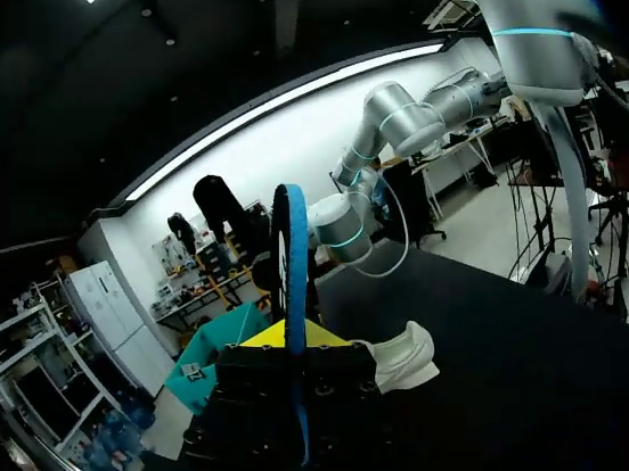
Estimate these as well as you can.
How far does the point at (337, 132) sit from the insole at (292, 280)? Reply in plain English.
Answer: It's about 3.50 meters.
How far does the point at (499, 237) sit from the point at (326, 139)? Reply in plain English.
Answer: It's about 2.55 meters.
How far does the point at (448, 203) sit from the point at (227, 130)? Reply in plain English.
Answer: It's about 3.38 meters.
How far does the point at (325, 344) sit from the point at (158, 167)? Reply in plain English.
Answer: It's about 3.43 meters.
